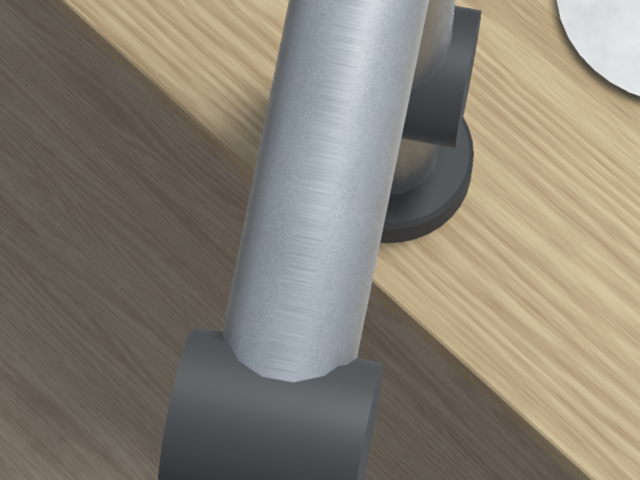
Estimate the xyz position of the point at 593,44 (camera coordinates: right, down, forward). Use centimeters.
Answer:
(23.5, -16.8, 223.1)

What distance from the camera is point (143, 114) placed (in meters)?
2.912

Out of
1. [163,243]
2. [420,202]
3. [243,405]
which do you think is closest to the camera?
[243,405]

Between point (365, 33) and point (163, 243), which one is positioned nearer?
point (365, 33)

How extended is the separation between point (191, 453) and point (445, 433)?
4.048 ft

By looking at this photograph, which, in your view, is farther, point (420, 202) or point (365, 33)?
point (420, 202)

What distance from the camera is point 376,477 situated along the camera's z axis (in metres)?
2.737

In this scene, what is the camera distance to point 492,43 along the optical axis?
224.5 centimetres

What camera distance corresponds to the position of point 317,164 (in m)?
1.549

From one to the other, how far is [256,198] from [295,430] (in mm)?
144

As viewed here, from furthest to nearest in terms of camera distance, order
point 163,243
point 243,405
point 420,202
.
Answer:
point 163,243, point 420,202, point 243,405

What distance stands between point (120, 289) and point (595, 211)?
0.788 meters

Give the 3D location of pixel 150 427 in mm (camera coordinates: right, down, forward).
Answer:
(-180, 199, 2758)

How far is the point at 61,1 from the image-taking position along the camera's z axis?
89.16 inches

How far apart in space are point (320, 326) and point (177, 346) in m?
1.254

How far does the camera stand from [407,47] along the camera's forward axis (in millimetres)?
1565

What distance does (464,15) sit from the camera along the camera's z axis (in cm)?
199.7

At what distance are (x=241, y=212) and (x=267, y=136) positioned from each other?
129.3 centimetres

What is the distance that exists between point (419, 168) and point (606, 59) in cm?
21.8

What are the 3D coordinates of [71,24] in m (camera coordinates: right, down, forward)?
(-0.283, -0.245, 2.959)

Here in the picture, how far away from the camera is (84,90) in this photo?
2.924 metres

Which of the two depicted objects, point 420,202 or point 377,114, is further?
point 420,202

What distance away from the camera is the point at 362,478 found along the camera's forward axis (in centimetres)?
161.1
